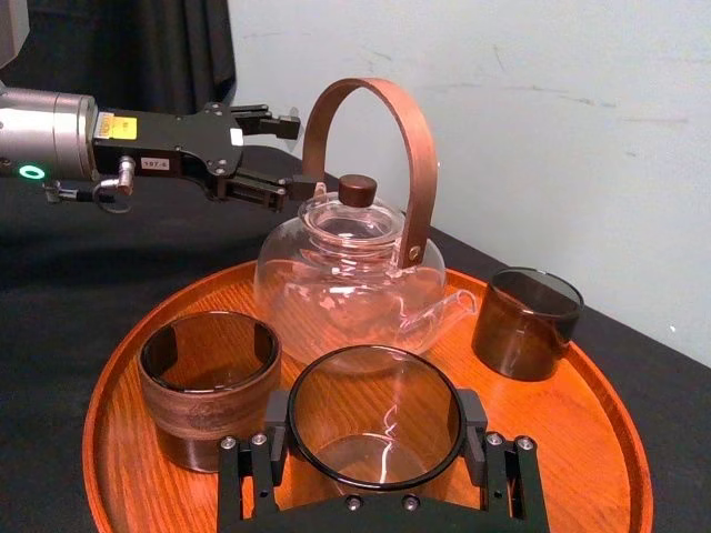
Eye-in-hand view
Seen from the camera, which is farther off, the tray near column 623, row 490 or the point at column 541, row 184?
The point at column 541, row 184
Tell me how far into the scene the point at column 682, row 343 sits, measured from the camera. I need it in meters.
0.382 m
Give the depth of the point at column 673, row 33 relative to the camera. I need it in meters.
0.340 m
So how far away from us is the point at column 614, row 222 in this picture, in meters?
0.405 m
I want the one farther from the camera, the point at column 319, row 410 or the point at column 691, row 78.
The point at column 691, row 78
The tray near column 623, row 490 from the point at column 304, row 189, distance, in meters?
0.276 m
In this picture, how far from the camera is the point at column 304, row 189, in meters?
0.325 m
